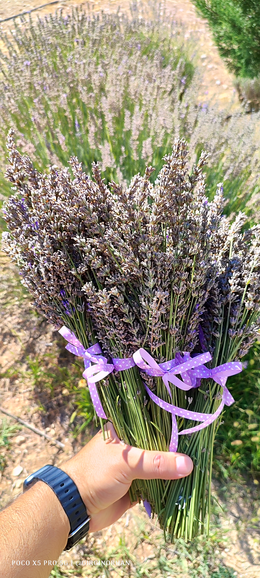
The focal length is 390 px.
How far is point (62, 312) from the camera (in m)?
0.344
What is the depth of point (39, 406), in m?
0.507
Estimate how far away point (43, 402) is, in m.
0.511
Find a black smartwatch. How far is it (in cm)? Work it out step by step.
Location: (65, 499)
Edges: (43, 466), (85, 535)
Apparent size = sqrt((85 - 43)^2 + (535 - 466)^2) = 81 px
Actual size ≈ 7.2 cm
Distance = focal length * actual size / apparent size = 390 * 7.2 / 81 = 34.7 cm
